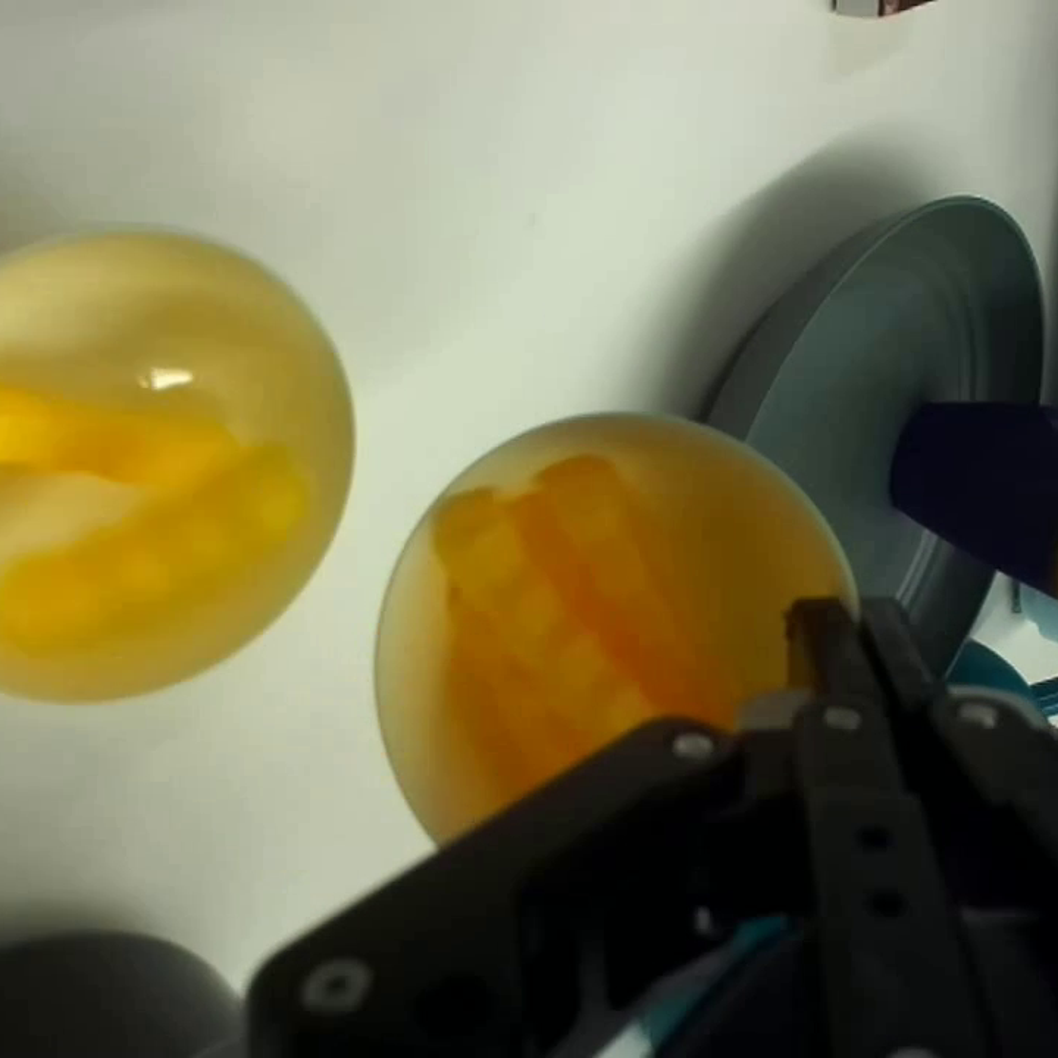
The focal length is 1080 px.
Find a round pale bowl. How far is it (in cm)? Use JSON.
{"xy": [764, 537], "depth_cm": 16.6}
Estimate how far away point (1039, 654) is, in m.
0.795
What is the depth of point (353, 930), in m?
0.092
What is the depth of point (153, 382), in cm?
18.2
